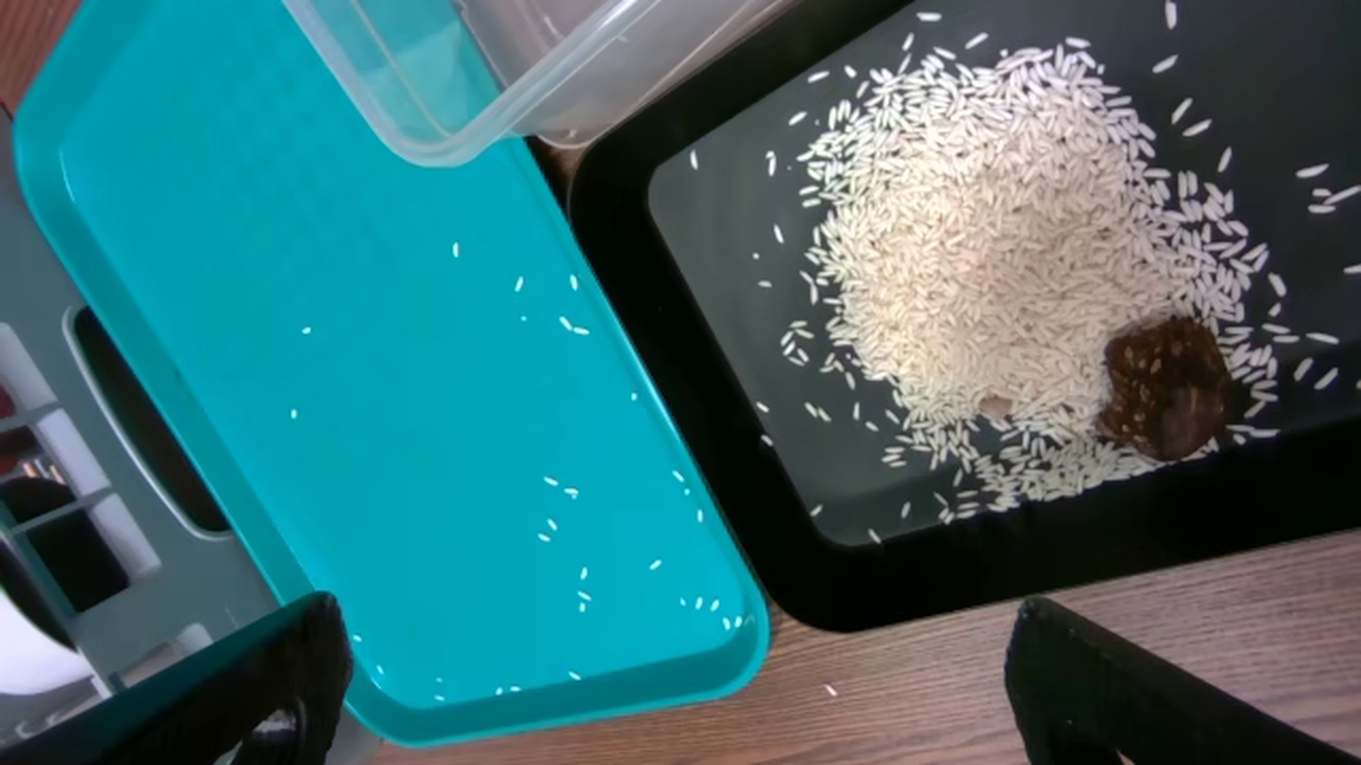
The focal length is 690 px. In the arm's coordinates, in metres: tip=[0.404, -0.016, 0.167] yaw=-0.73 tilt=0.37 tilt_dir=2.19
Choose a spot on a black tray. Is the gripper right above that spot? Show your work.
Black tray: at (1255, 498)
Spot straight below the gripper: (848, 327)
Offset right in the image ≈ 0.127 m
Offset up in the image ≈ -0.038 m
Image right, in the arm's axes = (cos(yaw), sin(yaw)) = (cos(-0.73), sin(-0.73)) = (0.745, -0.667)
Image up, in the arm's axes = (-sin(yaw), cos(yaw)) = (0.667, 0.745)
Move = offset right · image right + offset up · image up = 0.127 · (0.745, -0.667) + (-0.038) · (0.667, 0.745) = (0.069, -0.113) m
Target = tip + move = (0.404, -0.016) + (0.069, -0.113) = (0.473, -0.129) m
Distance to move = √(0.069² + (-0.113)²) = 0.132 m
Lined up (within 0.02 m)? 0.132 ≥ 0.02, so no
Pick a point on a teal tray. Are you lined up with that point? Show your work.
Teal tray: at (385, 396)
Spot straight below the gripper: (848, 327)
Offset right in the image ≈ -0.219 m
Offset up in the image ≈ -0.059 m
Image right, in the arm's axes = (cos(yaw), sin(yaw)) = (cos(-0.73), sin(-0.73)) = (0.745, -0.667)
Image up, in the arm's axes = (-sin(yaw), cos(yaw)) = (0.667, 0.745)
Move = offset right · image right + offset up · image up = -0.219 · (0.745, -0.667) + (-0.059) · (0.667, 0.745) = (-0.203, 0.102) m
Target = tip + move = (0.404, -0.016) + (-0.203, 0.102) = (0.201, 0.086) m
Distance to move = √((-0.203)² + 0.102²) = 0.227 m
Lined up (within 0.02 m)? 0.227 ≥ 0.02, so no
